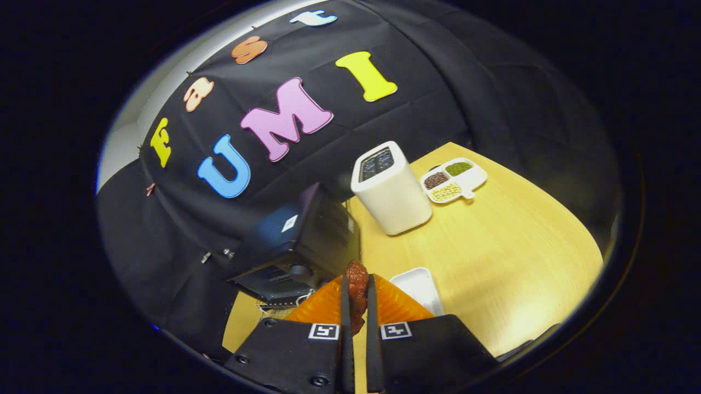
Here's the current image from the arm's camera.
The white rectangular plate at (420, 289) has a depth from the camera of 25.2cm.
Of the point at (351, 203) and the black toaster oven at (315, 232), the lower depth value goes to the black toaster oven at (315, 232).
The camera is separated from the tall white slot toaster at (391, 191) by 31.9cm.
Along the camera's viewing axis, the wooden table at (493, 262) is 20.8cm out.
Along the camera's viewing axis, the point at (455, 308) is 19.3cm out.
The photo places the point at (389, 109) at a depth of 65.9cm.
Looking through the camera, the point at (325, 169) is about 78.4cm away.
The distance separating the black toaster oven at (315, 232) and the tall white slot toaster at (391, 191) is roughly 15.8cm.
